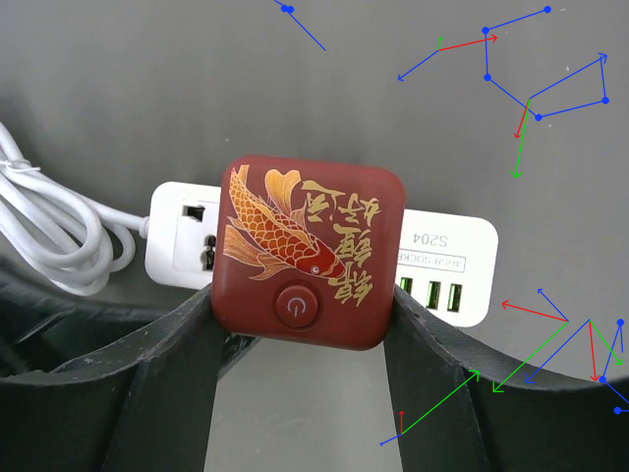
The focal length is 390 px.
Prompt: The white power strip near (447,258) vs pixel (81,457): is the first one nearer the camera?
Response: no

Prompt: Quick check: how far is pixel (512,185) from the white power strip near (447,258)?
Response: roughly 6 centimeters

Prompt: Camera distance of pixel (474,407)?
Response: roughly 7 centimeters

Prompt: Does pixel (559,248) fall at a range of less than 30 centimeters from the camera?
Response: yes

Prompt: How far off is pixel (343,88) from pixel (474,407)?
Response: roughly 18 centimeters

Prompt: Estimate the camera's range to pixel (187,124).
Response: roughly 22 centimeters

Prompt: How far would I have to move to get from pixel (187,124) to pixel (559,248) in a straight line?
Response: roughly 21 centimeters

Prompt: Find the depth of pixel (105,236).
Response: roughly 20 centimeters

